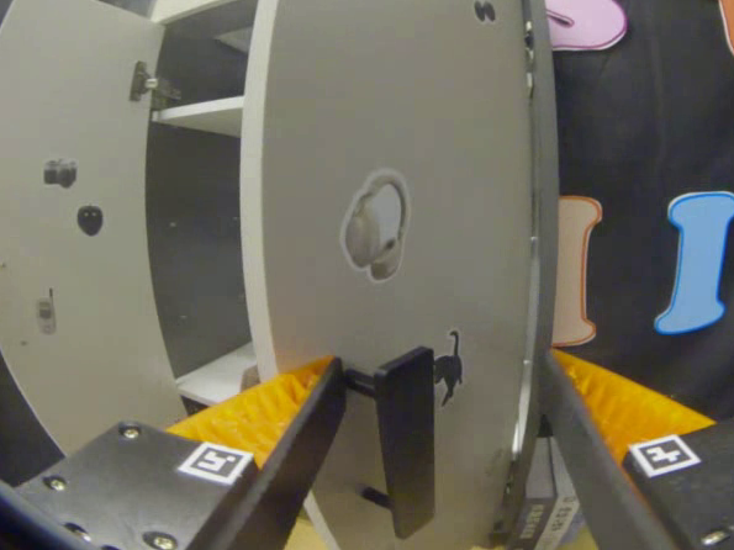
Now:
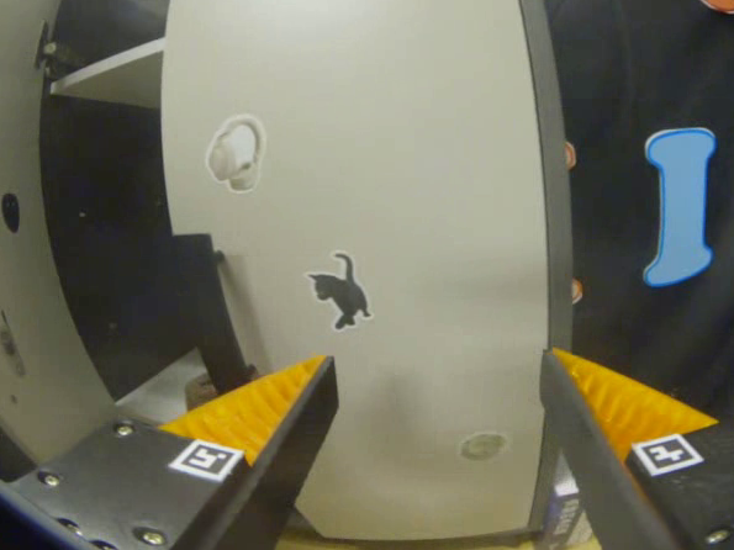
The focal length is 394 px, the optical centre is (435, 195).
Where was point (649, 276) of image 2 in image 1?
[660, 324]
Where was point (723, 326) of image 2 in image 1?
[728, 380]
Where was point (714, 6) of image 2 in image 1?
out of view
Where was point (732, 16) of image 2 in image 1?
out of view
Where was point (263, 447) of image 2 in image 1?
on the gripper
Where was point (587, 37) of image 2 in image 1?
[625, 100]
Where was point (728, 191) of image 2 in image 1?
out of view
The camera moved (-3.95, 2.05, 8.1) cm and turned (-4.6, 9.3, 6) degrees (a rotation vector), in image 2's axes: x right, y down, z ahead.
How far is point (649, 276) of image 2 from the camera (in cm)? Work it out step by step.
In image 1: (660, 324)
Lens distortion: too large to triangulate
Estimated depth ≈ 58.9 cm
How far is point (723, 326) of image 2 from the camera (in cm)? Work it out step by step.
In image 1: (728, 380)
Lens distortion: too large to triangulate
Estimated depth ≈ 58.9 cm
